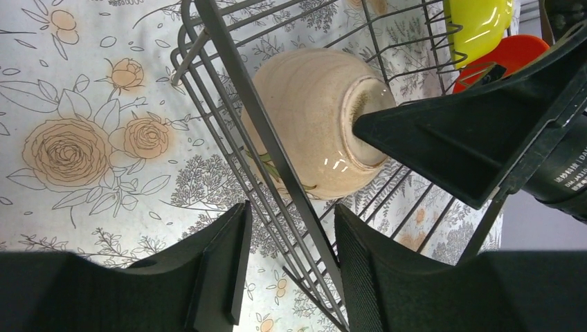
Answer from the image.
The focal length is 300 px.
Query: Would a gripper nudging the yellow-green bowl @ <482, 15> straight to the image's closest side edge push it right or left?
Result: right
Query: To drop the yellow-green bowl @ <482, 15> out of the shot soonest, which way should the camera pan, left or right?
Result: left
